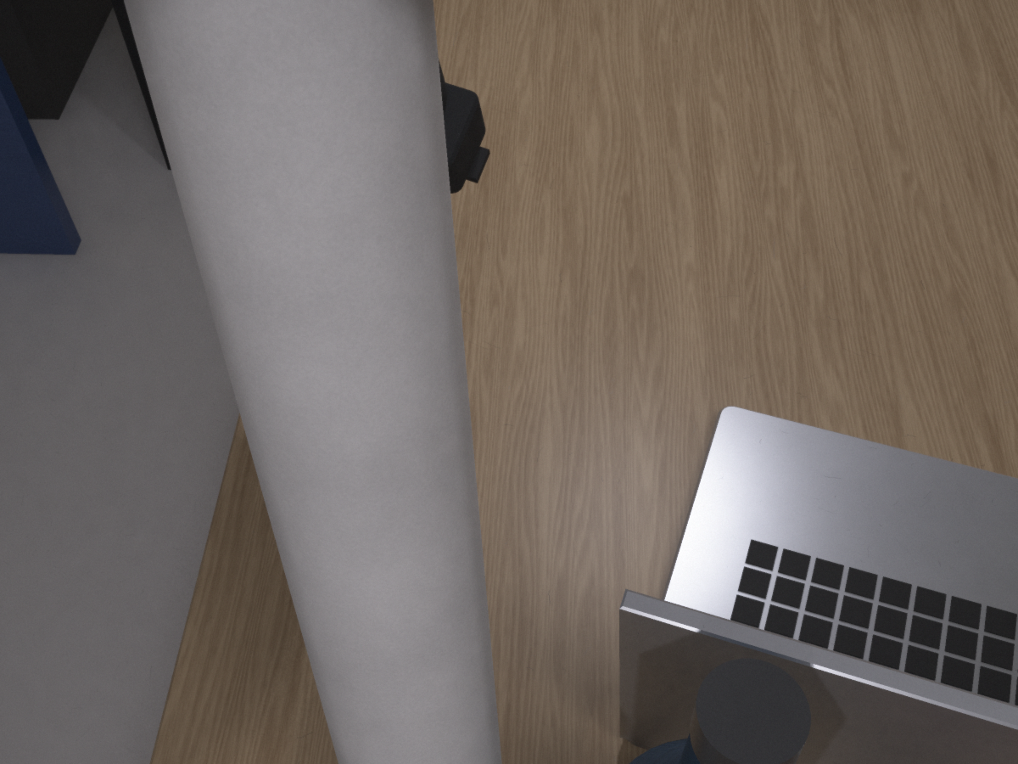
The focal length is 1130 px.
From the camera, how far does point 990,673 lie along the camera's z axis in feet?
1.991

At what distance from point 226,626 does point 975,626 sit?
16.54 inches

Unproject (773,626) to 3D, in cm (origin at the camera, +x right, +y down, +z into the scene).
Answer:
(14.6, 13.5, 62.8)

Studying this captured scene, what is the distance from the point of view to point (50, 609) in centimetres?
168.4

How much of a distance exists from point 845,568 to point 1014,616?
0.093 m

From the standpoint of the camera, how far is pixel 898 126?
2.999 feet

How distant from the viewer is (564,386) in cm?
75.5

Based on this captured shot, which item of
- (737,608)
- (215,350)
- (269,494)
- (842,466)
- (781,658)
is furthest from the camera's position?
(215,350)

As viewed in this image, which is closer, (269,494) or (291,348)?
(291,348)

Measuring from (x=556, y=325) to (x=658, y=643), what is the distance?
38.3cm

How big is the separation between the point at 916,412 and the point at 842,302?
0.334 feet

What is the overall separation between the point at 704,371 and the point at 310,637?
1.710ft

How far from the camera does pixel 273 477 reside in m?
0.232

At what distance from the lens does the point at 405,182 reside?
188 millimetres

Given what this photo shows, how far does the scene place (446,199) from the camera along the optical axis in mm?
205

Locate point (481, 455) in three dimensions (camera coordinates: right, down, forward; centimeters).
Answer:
(-1.8, 4.7, 72.2)

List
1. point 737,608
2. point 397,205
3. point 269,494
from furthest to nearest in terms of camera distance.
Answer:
point 737,608, point 269,494, point 397,205

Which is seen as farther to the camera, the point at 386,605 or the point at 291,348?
the point at 386,605

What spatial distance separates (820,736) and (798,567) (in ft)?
0.626

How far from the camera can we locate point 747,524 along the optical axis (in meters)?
0.670

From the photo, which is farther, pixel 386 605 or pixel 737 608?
pixel 737 608

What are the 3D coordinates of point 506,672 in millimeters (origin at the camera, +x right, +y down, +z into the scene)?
(-1, 161, 629)

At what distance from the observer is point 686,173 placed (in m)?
0.886
